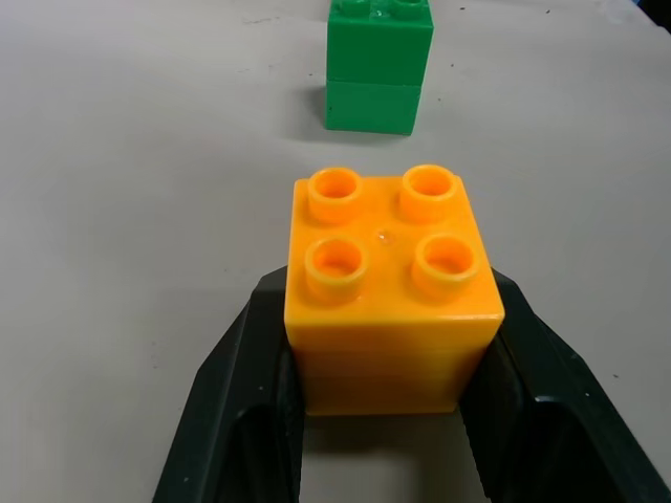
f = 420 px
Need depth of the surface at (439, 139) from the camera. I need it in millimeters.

153 mm

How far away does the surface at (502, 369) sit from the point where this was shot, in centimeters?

6.3 cm

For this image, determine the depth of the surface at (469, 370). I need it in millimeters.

72 mm

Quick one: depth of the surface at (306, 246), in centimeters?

7.1 cm

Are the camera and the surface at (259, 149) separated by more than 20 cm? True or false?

False

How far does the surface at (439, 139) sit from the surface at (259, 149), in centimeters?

6.6 cm

